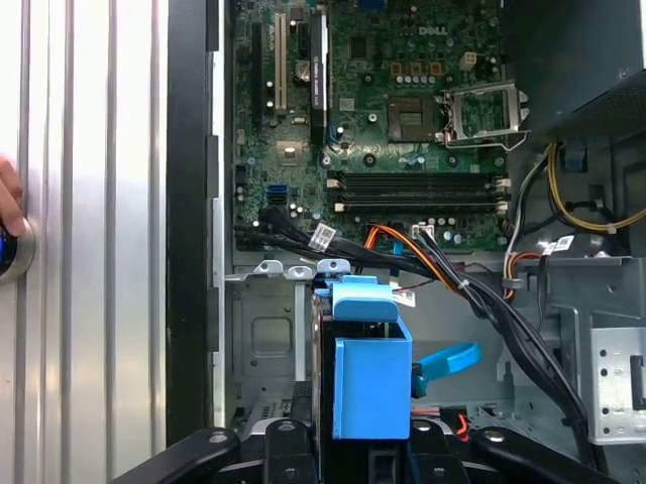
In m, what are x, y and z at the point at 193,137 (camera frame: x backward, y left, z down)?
(-0.195, 0.062, -0.053)

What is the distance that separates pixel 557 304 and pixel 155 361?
337 mm

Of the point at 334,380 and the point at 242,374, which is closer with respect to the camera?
the point at 334,380

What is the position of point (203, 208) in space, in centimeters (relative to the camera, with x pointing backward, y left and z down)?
(-19.3, 5.7, -1.9)

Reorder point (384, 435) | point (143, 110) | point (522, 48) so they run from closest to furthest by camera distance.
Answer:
1. point (384, 435)
2. point (522, 48)
3. point (143, 110)

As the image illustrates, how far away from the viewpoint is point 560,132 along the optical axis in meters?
0.323

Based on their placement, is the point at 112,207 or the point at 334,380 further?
the point at 112,207

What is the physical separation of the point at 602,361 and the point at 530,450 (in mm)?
142

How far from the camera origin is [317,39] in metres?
0.290

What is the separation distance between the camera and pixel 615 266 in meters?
0.236

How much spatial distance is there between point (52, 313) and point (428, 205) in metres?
0.345

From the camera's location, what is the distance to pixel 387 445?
10.7 centimetres

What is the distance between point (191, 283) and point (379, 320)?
4.37 inches

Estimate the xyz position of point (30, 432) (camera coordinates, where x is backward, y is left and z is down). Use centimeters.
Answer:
(-35.4, 25.9, 16.6)

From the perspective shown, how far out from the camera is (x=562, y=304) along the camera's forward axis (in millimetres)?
286

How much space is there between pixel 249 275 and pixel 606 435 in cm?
20.4

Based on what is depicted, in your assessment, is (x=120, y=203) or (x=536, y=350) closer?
(x=536, y=350)

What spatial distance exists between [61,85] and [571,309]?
18.53 inches

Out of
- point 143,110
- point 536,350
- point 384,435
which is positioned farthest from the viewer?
point 143,110

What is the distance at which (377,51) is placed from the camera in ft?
1.177

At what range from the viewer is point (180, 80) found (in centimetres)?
19.6

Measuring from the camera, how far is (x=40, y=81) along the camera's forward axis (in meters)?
0.371

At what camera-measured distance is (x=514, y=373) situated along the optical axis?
0.310 meters
